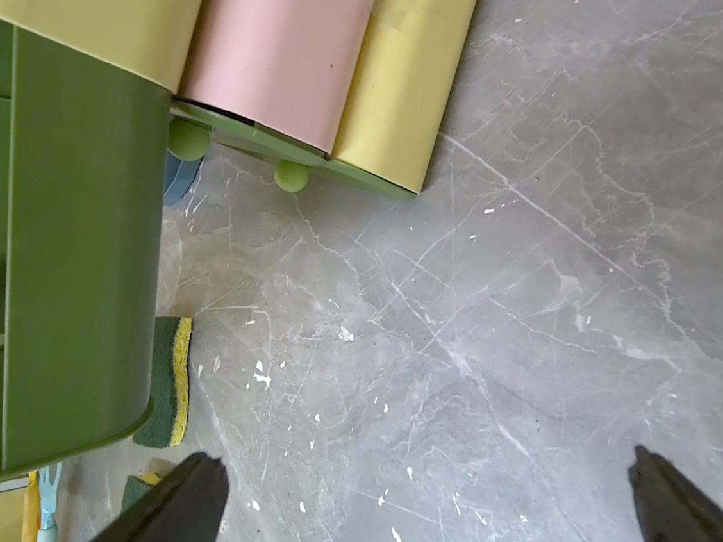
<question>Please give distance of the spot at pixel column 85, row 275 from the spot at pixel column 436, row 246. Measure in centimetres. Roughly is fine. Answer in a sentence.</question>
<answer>The estimated distance from the spot at pixel column 436, row 246 to the spot at pixel column 85, row 275 is 18 cm.</answer>
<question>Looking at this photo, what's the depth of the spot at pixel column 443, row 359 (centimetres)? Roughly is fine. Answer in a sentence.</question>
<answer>The camera sees the spot at pixel column 443, row 359 at a depth of 25 cm.</answer>
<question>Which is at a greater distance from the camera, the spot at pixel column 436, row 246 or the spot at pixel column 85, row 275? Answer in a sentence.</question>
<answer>Ranking the spot at pixel column 436, row 246 and the spot at pixel column 85, row 275 by depth, the farther comes out as the spot at pixel column 436, row 246.</answer>
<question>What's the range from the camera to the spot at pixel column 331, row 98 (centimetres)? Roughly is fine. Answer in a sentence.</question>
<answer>The picture puts the spot at pixel column 331, row 98 at a depth of 21 cm.</answer>
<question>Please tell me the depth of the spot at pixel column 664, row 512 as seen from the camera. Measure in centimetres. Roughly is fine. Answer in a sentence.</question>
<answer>From the viewpoint of this photo, the spot at pixel column 664, row 512 is 8 cm away.</answer>
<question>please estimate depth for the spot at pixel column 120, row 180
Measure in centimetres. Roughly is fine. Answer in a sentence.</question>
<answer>The distance from the camera to the spot at pixel column 120, row 180 is 16 cm.</answer>
